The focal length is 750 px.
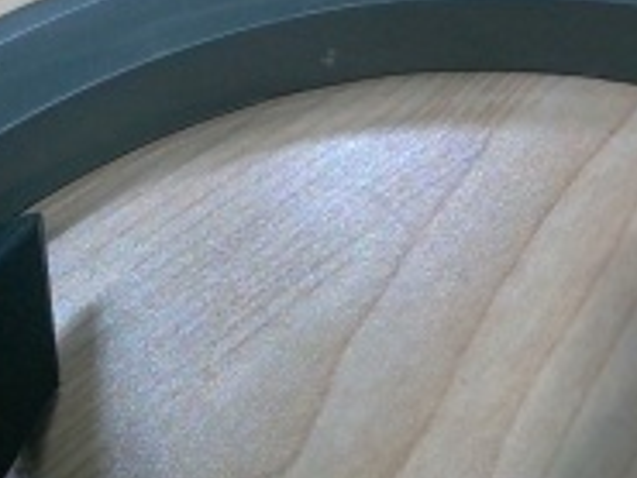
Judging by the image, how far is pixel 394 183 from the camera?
0.377 ft

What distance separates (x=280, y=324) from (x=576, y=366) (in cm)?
4.1

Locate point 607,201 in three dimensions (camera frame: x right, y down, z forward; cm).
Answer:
(4.4, -0.6, 11.5)

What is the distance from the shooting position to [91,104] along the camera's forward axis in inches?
4.08

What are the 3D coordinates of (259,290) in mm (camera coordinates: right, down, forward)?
(-8, 7, 106)

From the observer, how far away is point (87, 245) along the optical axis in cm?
10.8

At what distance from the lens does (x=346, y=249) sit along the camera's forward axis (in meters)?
0.110

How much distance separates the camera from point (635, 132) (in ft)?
0.397

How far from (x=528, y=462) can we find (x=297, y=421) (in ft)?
0.099

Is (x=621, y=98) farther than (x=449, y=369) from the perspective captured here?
Yes

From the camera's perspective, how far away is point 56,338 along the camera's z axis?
10.0cm

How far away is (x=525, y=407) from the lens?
3.96 inches

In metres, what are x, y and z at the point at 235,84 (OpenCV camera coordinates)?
(-0.013, -0.024, 0.115)

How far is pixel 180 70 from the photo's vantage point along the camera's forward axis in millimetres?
108

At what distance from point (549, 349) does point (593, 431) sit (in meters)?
0.012

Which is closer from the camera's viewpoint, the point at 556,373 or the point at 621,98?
the point at 556,373

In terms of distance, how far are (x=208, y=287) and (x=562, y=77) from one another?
0.225ft

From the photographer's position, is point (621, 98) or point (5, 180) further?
point (621, 98)

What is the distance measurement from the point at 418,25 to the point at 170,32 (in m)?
0.038

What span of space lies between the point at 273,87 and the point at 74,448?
0.061m

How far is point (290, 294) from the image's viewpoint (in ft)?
0.348
